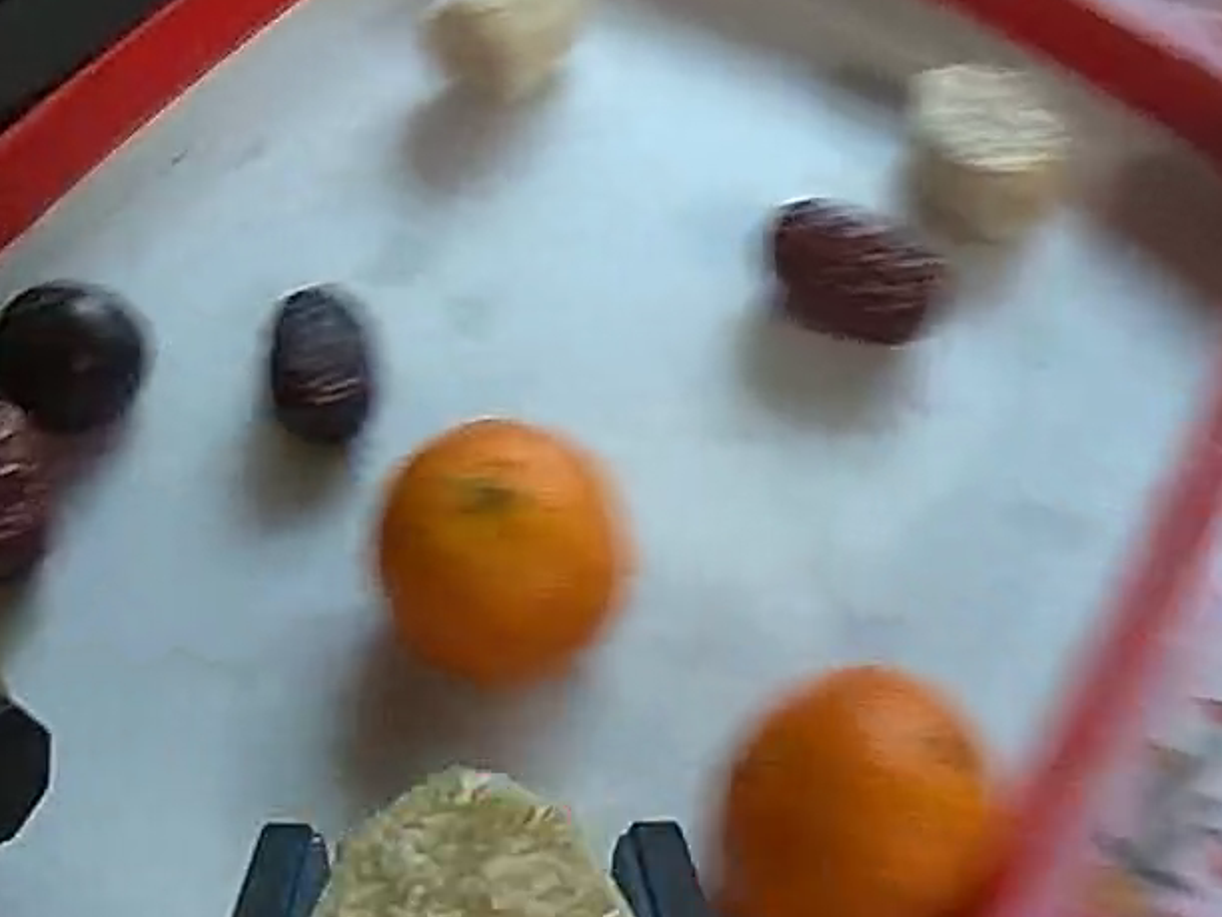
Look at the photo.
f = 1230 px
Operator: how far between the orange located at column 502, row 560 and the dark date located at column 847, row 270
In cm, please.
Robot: 8 centimetres.
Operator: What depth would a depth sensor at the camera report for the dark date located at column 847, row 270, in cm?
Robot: 19 centimetres.
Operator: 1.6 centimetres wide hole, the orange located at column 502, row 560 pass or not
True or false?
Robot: False.
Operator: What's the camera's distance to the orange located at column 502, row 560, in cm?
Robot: 15 centimetres.
